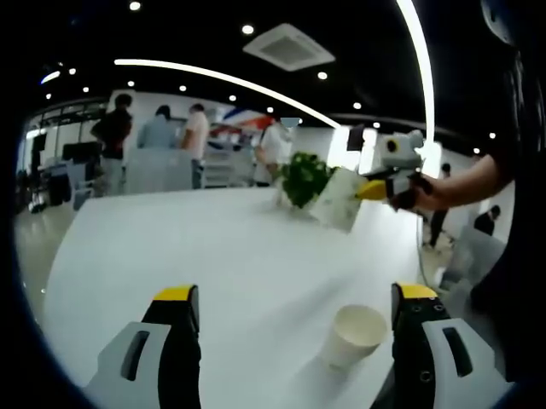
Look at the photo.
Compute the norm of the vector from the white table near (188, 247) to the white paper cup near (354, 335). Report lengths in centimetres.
46.9 centimetres
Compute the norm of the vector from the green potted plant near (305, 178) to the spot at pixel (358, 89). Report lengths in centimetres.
375.2 centimetres
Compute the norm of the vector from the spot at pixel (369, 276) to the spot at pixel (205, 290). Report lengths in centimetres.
43.9 centimetres
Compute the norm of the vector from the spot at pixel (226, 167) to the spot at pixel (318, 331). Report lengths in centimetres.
253.8 centimetres
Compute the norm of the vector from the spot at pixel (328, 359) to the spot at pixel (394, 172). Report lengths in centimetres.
32.7 centimetres
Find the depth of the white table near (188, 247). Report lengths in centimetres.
45.3 centimetres
